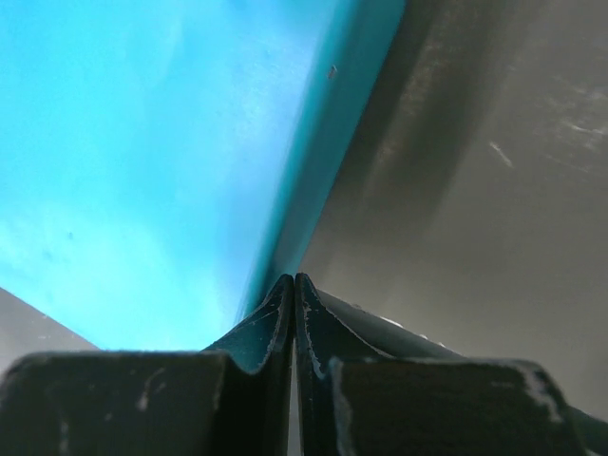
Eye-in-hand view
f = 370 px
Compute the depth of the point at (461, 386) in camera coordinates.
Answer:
About 3 cm.
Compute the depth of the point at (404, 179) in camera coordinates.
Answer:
About 14 cm.
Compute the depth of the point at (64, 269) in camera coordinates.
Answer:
About 16 cm.
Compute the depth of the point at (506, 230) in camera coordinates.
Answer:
About 14 cm.
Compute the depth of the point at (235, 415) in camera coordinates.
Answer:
About 4 cm.
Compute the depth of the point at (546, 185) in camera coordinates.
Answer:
About 12 cm.
